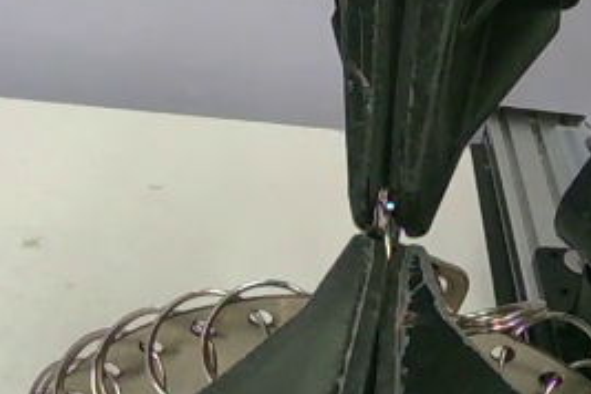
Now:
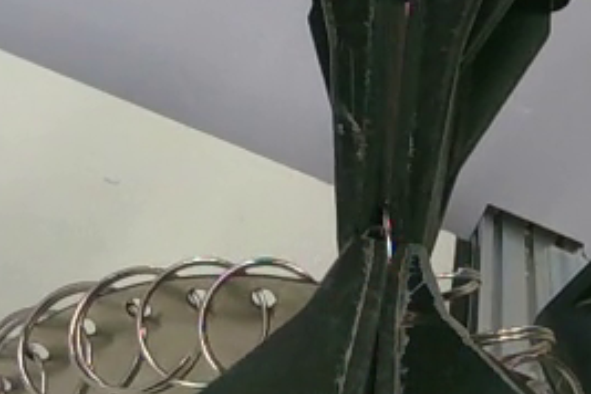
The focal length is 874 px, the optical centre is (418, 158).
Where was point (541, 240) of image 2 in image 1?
[545, 123]
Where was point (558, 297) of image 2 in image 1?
[577, 181]
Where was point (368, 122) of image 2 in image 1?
moved
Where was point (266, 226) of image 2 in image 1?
[305, 194]
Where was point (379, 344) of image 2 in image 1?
on the gripper
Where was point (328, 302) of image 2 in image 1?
on the gripper
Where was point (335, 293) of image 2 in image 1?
on the gripper
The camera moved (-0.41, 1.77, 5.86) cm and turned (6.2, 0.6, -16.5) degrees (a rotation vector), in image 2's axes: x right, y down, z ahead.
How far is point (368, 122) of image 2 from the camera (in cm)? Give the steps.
Same point in image 1: it moved, so can't triangulate
Estimated depth ≈ 14.8 cm
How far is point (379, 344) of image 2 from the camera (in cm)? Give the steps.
Same point in image 1: it moves with the camera, so can't triangulate
Estimated depth ≈ 9.7 cm
